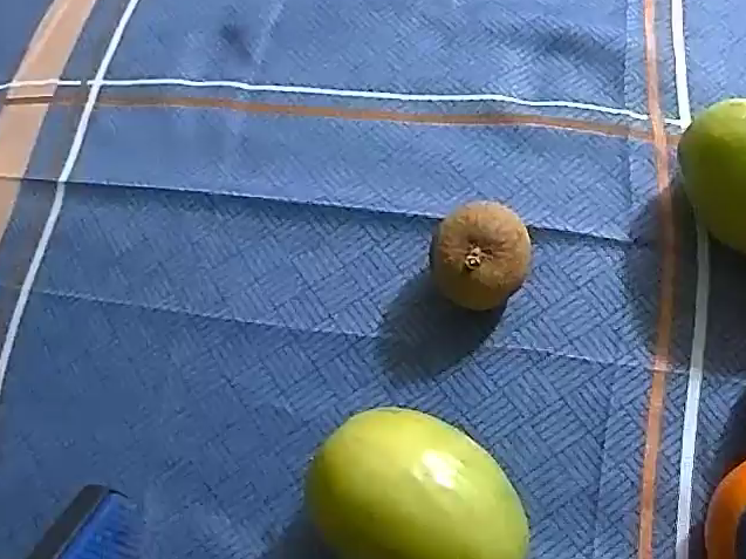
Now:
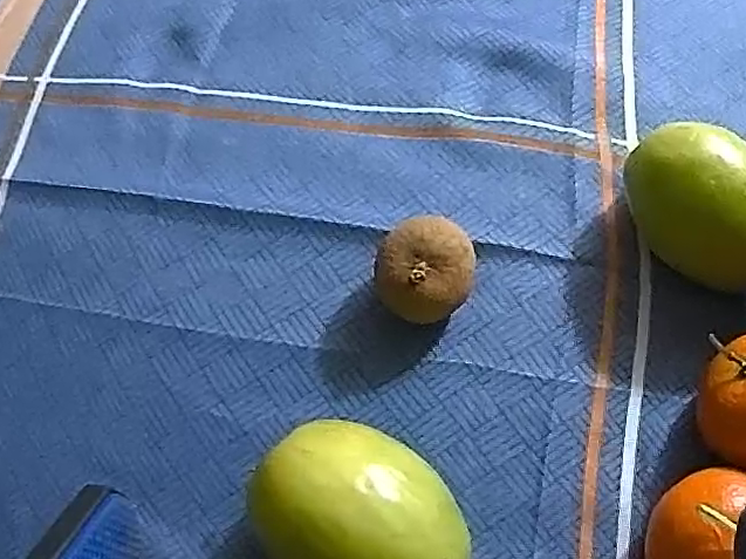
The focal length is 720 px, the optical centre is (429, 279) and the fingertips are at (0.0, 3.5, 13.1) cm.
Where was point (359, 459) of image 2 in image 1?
[416, 447]
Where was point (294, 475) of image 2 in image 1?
[350, 463]
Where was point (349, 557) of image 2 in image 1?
[405, 545]
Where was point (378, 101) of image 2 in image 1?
[431, 90]
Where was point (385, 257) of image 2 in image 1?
[440, 244]
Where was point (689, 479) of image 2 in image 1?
out of view
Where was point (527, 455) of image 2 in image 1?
[586, 440]
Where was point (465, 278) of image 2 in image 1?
[520, 263]
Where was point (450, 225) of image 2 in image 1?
[504, 211]
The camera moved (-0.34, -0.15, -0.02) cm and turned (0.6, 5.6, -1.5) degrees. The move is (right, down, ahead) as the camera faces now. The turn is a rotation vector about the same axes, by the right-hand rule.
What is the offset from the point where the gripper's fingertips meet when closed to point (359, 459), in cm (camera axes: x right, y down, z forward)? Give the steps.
In image 1: (416, 447)
Lens distortion: small
With the camera's turn undone = (416, 447) rotated by (-0.6, -5.6, 1.5) degrees = (341, 455)
Shift in x = 341 - 359 = -18 px
Pixels from centre = 341 - 429 = -88 px
Depth = (focal length * move right - pixels from centre * move ahead) / shift = (720 * (-0.34) - (-88) * (-0.02)) / (-18) = (-244.8 - 1.76) / (-18) = -246.56 / (-18) = 13.7 cm
Right of the camera = (x - centre x) * depth / focal length = (359 - 429) * 13.7 / 720 = -1.3 cm
Down from the camera = (y - centre y) * depth / focal length = (459 - 279) * 13.7 / 720 = 3.4 cm
From the fingertips = (right, down, depth) - fingertips = (-1.3, 3.4, 13.7) - (0.0, 3.5, 13.1) = (-1.3, -0.1, 0.6) cm
Would the fingertips close on that exact spot? maybe
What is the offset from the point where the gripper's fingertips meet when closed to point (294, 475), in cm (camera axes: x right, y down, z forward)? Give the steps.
In image 1: (350, 463)
Lens distortion: too large to triangulate
Depth ≈ 14.3 cm
Right of the camera ≈ -2.8 cm
Down from the camera ≈ 4.0 cm
From the fingertips = (right, down, depth) - fingertips = (-2.8, 4.0, 14.3) - (0.0, 3.5, 13.1) = (-2.8, 0.5, 1.2) cm
Would the fingertips close on that exact spot? maybe
